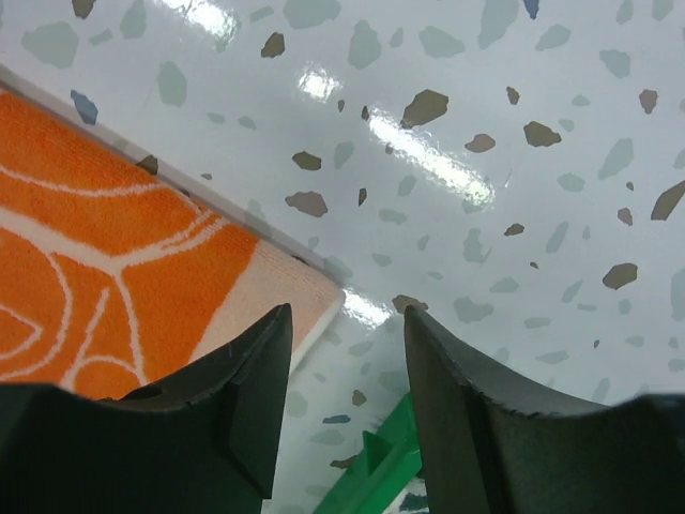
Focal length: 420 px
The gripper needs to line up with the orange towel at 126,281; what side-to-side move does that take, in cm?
The horizontal offset in the image from the tool tip to the orange towel at 126,281 is 11.2 cm to the left.
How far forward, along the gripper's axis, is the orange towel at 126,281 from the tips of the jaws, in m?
The axial distance from the jaws to the orange towel at 126,281 is 0.046 m.
